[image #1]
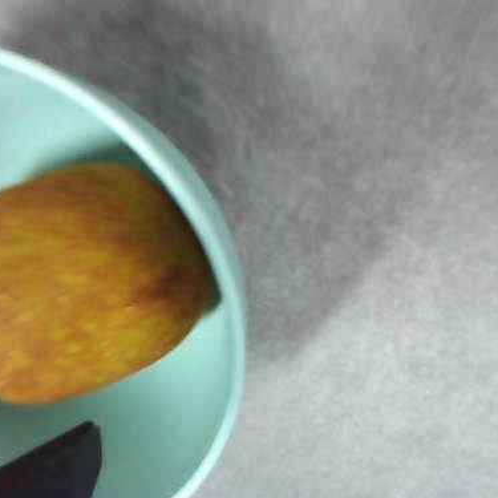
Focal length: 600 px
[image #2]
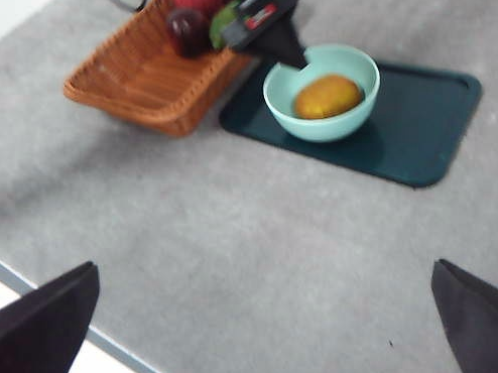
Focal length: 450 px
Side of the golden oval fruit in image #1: left.
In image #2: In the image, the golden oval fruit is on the right.
